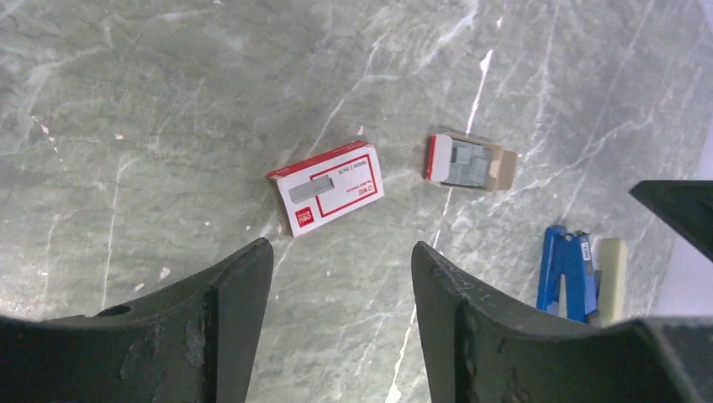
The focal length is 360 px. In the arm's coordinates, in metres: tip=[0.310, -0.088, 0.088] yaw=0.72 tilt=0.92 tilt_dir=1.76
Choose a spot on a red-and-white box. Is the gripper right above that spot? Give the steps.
Red-and-white box: pixel (323, 186)
Where the gripper would land: (268, 217)
Gap right in the picture: about 0.029 m
Gap up in the picture: about 0.019 m
Picture right, in the arm's axes = (cos(yaw), sin(yaw)) = (cos(0.72), sin(0.72)) = (0.752, 0.659)
Picture up, in the arm's axes = (-sin(yaw), cos(yaw)) = (-0.659, 0.752)
Move = gap right * picture right + gap up * picture up = 0.029 * (0.752, 0.659) + 0.019 * (-0.659, 0.752) = (0.009, 0.033) m
Goal = tip + move = (0.310, -0.088) + (0.009, 0.033) = (0.319, -0.055) m
Distance to move = sqrt(0.009^2 + 0.033^2) = 0.034 m
Lined up (within 0.02 m)? 0.034 >= 0.02, so no
